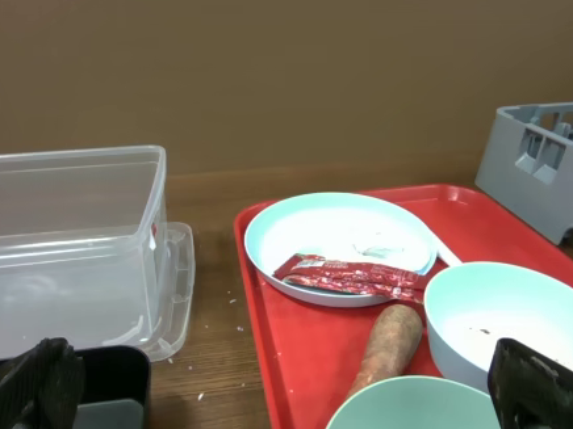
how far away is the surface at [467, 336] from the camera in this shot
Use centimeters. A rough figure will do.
32
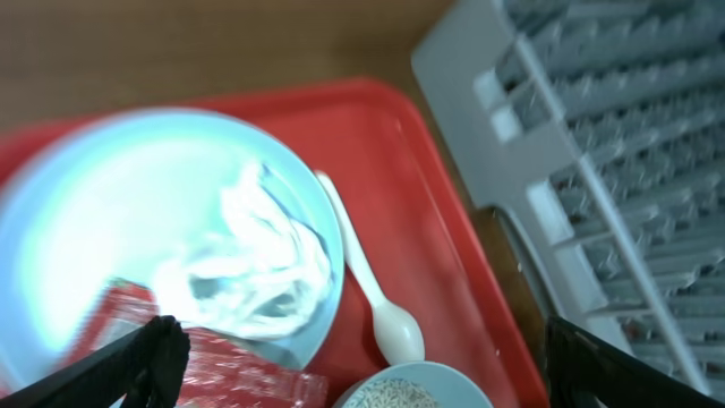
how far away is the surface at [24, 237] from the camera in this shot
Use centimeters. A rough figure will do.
20
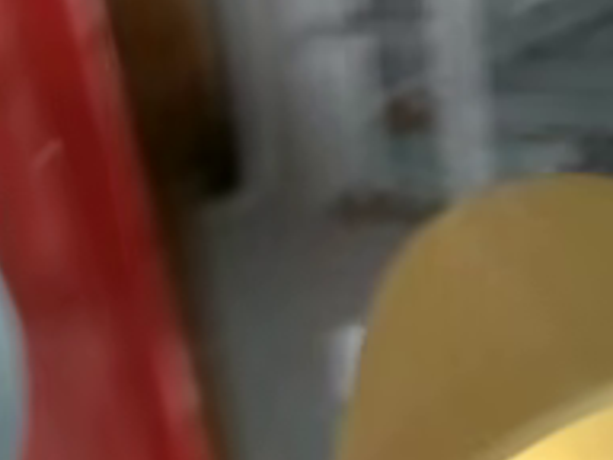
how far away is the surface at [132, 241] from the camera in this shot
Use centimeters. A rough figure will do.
30
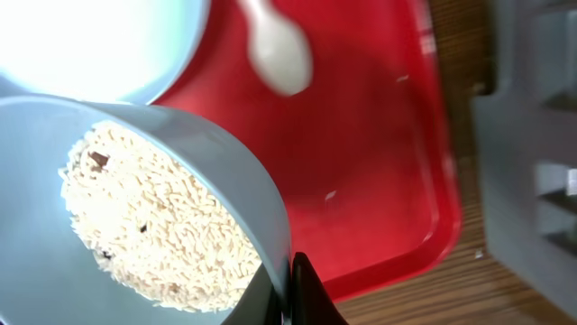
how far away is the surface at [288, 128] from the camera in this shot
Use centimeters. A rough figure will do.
22
